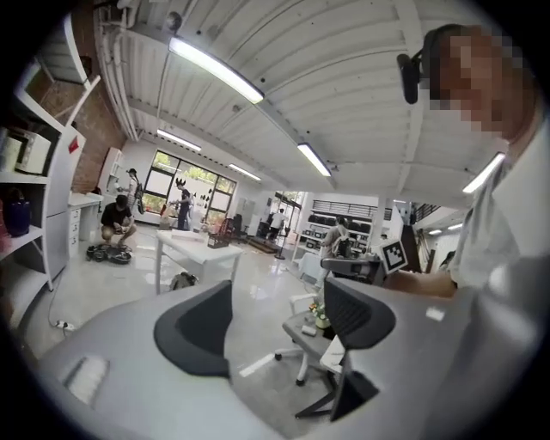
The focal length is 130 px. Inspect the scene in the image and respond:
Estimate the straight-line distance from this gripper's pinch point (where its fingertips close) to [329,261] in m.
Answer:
0.21

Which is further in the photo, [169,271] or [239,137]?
[239,137]

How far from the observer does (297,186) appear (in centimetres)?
480.2

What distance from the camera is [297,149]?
2.75m

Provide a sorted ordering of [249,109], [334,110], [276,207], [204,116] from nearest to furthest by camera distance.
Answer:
[334,110], [249,109], [204,116], [276,207]

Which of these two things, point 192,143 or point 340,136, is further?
point 192,143

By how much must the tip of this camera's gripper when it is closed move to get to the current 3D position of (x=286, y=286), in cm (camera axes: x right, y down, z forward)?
(15.3, 135.3, 234.7)

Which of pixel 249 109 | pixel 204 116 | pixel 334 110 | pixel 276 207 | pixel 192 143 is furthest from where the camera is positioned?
pixel 276 207

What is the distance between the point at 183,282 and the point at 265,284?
161.0 cm

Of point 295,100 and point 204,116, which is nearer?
point 295,100

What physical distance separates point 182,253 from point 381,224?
4.14 metres

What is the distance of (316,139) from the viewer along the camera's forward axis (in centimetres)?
223.5

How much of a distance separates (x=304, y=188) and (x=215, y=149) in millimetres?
3233

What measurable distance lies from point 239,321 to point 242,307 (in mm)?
289

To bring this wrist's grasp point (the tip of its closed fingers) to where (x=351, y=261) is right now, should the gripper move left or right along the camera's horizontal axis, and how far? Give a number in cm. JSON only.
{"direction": "right", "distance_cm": 15.6}

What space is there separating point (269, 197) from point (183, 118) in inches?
153.90

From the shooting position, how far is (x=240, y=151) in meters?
3.46

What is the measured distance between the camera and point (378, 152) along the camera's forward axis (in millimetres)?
1929

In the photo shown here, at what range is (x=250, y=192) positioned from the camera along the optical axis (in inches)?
203.63

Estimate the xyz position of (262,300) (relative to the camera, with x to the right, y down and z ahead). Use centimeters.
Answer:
(-25.2, 128.9, 181.0)

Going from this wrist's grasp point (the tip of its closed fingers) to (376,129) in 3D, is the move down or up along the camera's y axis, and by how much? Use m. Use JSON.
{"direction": "up", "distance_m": 1.411}

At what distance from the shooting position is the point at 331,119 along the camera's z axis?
1.65 metres

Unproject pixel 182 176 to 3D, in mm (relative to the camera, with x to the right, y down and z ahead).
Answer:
(-3447, -1486, 3908)

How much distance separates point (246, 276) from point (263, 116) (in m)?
3.06

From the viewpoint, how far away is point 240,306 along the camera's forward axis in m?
1.53

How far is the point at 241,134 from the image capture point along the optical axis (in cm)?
261.2

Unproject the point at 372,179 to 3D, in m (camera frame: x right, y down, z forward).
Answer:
(2.483, -1.028, 2.916)
